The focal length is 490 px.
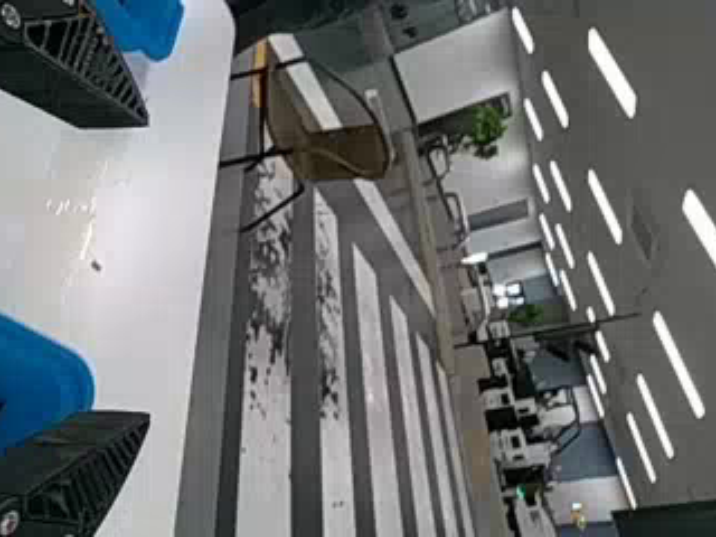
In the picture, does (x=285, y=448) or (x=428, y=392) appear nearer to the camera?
(x=285, y=448)

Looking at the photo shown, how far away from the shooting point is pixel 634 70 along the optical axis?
14.471ft

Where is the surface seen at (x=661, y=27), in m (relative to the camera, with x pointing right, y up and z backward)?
(2.320, 1.851, -3.851)

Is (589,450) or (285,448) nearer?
(285,448)

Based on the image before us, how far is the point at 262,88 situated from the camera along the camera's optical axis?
187.9cm

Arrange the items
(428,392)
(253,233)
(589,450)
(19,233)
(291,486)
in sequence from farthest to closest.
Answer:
(589,450) → (428,392) → (253,233) → (291,486) → (19,233)

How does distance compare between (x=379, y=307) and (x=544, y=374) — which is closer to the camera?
(x=379, y=307)

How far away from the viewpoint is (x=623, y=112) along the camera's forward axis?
4818 mm

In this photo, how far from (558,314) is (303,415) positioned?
637.9 cm

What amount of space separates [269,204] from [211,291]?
2.937ft

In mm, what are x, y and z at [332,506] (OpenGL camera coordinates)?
(-132, -1188, -2411)

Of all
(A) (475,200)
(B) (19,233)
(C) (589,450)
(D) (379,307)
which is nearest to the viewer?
(B) (19,233)

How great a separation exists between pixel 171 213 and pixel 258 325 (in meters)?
1.71

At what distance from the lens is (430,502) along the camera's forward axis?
4178 mm

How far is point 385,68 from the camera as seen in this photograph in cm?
746.8

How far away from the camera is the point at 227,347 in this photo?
1.90 meters

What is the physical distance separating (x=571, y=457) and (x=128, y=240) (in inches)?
312.97

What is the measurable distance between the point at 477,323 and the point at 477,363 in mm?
832

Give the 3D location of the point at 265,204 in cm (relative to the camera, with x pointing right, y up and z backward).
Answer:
(-50.7, 34.7, -261.1)

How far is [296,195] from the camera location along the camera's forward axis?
84.45 inches

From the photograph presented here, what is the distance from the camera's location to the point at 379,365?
383.6 centimetres

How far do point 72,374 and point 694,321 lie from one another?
521.7 cm

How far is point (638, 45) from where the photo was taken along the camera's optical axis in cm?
426.0
